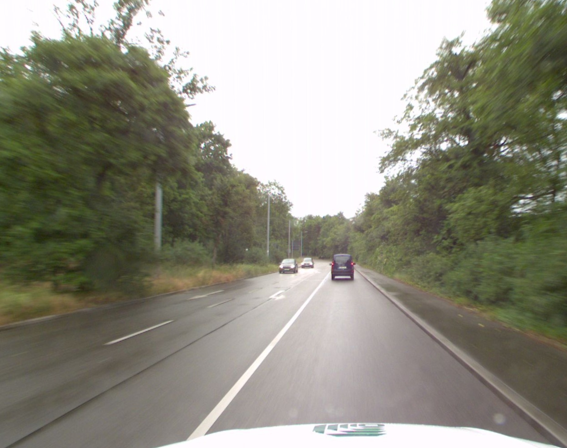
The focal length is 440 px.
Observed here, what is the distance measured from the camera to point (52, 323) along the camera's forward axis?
11.5 metres

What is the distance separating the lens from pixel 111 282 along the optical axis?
17.5 m

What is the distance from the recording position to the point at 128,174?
1566 centimetres

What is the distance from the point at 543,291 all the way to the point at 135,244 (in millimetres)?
13012

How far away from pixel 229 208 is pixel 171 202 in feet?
29.6

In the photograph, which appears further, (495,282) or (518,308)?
(495,282)

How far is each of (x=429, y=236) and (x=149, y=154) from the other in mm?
12048

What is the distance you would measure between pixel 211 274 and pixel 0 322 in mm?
19957

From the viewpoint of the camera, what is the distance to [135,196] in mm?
33295

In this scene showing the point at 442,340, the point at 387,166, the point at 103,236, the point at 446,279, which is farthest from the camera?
the point at 387,166

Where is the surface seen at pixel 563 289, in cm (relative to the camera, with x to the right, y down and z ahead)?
(524, 119, 751)

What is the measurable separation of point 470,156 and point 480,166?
622mm

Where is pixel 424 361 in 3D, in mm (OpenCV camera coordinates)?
(2118, 2023, 6210)

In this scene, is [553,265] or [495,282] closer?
[553,265]

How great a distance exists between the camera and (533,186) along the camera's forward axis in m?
12.9

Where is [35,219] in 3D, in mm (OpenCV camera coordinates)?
(-6825, -58, 13497)

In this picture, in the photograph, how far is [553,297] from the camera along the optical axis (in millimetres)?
7383

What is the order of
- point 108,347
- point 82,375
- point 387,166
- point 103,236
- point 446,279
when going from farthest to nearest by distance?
point 387,166
point 446,279
point 103,236
point 108,347
point 82,375

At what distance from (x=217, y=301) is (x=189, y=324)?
573 centimetres

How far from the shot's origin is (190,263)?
25.9 metres

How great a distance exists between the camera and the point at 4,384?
19.4 ft

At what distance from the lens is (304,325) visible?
10.0m
